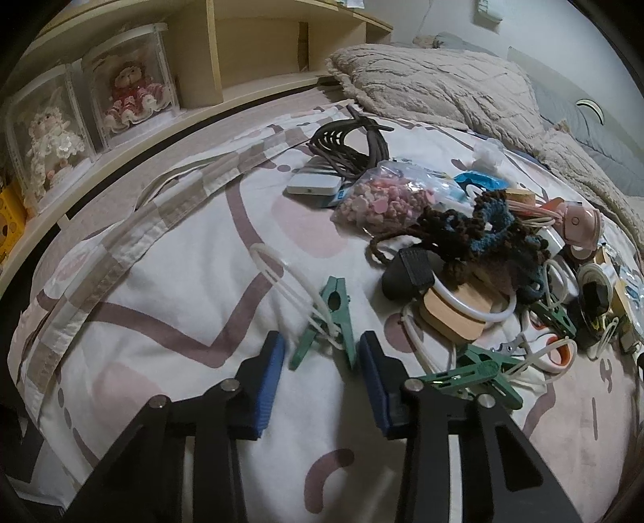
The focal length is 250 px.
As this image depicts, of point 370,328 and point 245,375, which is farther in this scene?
point 370,328

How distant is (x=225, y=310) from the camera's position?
122 millimetres

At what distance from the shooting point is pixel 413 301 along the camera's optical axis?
13.8 centimetres

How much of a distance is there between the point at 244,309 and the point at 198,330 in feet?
0.09

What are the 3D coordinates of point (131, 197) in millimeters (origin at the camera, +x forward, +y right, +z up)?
(201, -204, 85)

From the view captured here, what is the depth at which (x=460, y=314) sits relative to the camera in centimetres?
12.5

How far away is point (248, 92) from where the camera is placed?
0.41 m

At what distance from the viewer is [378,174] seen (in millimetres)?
160

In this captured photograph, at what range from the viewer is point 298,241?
0.504 feet

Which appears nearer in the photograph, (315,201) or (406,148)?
(315,201)

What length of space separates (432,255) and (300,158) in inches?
5.98

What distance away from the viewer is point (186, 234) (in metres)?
0.14

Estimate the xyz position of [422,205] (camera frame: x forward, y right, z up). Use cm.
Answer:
(15.2, 6.9, 4.8)

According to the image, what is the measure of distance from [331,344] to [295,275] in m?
0.04

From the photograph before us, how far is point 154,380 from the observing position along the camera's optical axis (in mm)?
92

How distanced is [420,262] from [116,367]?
0.570 ft

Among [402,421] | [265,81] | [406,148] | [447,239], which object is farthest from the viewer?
[265,81]

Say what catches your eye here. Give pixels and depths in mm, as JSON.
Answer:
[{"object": "green clothespin", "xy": [344, 319], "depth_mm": 119}]
